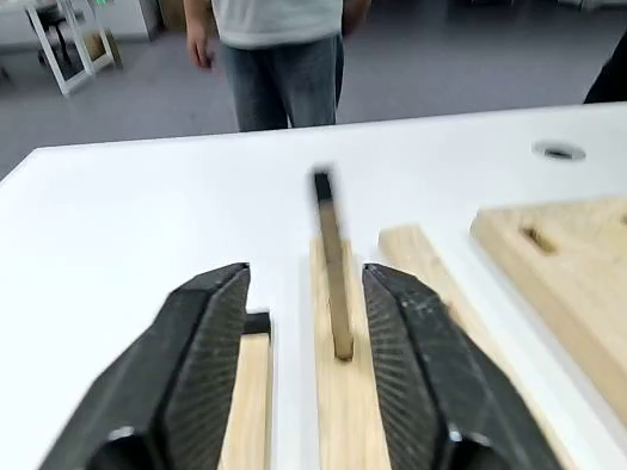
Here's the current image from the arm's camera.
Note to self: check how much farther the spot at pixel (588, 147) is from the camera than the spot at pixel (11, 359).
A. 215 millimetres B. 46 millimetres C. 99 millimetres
A
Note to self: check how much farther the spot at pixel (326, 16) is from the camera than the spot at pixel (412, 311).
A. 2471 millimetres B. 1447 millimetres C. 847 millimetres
C
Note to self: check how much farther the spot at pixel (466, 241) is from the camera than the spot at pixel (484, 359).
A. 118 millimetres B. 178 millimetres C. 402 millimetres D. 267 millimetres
D
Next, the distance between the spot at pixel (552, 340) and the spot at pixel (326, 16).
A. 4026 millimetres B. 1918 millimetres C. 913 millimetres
C
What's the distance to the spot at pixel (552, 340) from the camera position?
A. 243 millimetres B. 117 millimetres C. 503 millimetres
A
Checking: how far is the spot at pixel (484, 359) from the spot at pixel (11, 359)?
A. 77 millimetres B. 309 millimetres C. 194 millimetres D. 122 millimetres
B
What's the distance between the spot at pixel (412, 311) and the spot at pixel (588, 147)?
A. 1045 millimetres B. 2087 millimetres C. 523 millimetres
C
